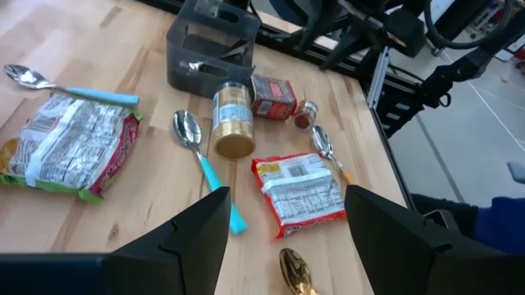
Operator: Say which is more distant from the camera: the small red box or the gold-lidded jar located at 232,132. Return JSON.
Robot: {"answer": "small red box"}
Operator: How broad is the gold-lidded jar located at 232,132, in cm? Return JSON.
Robot: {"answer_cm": 5.4}
Operator: Could you tell me how long the gold-lidded jar located at 232,132 is in the real world, in cm? Return JSON.
Robot: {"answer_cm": 11.8}
Operator: Give me the range from the camera to the small jar located at 305,115. I need it in cm. Return JSON.
Robot: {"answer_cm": 47.3}
Operator: Can the hand, opened 8.8 cm, get around the small jar located at 305,115? Return JSON.
Robot: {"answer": true}
